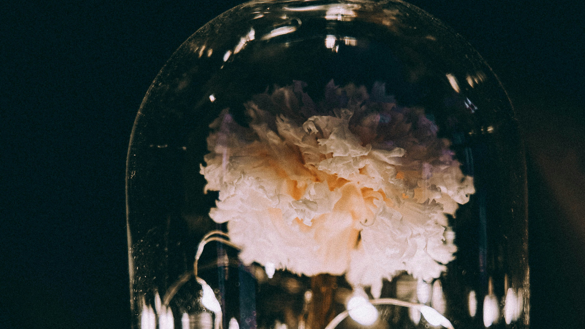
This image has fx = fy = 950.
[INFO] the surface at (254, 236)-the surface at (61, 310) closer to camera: surface at (254, 236)
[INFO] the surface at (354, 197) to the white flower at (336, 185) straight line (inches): 0.3
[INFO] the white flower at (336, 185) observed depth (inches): 10.7
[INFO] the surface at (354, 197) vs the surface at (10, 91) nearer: surface at (354, 197)
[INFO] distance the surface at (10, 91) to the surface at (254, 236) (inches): 4.6
